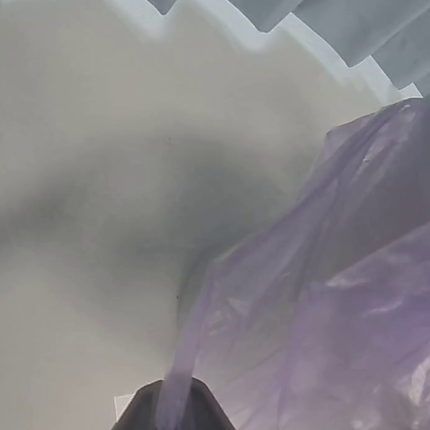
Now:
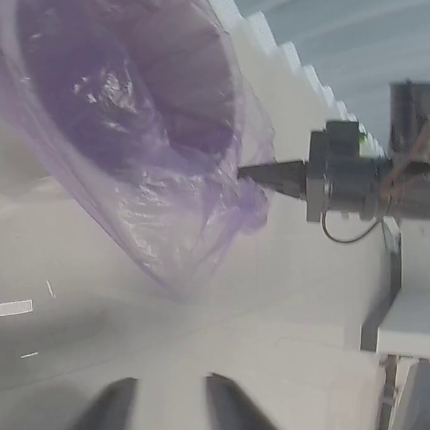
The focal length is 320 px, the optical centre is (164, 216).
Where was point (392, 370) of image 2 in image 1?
out of view
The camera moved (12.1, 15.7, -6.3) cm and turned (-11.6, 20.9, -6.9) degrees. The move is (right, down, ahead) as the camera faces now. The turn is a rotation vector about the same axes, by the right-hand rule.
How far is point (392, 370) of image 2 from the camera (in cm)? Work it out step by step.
In image 1: out of view, so can't triangulate
Depth by eye ≈ 215.8 cm
